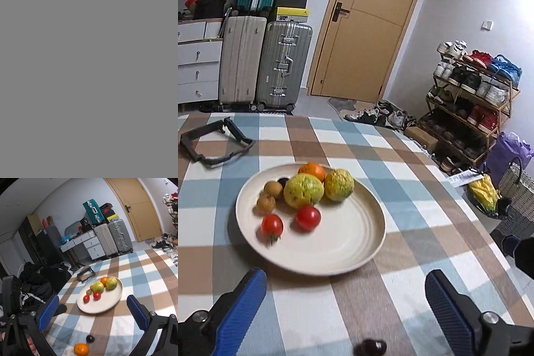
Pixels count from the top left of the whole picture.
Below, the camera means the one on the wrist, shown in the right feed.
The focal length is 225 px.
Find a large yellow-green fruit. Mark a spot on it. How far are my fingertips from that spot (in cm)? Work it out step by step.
Where the fingertips would meet: pixel (344, 267), depth: about 13.1 cm
Large yellow-green fruit: pixel (303, 190), depth: about 27.7 cm
Forward = object depth - fingertip depth = 27.7 - 13.1 = 14.6 cm
Right of the fingertips: about -5.2 cm
Down from the fingertips: about -5.7 cm
Straight-line distance = sqrt(forward^2 + right^2 + down^2) = sqrt(14.6^2 + (-5.2)^2 + (-5.7)^2) = 16.5 cm
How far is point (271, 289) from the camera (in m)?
0.22
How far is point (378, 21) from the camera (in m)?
1.74
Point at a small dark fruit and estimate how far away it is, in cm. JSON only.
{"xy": [369, 349], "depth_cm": 18.0}
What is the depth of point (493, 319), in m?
0.06
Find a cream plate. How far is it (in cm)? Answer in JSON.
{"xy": [351, 235], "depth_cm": 30.1}
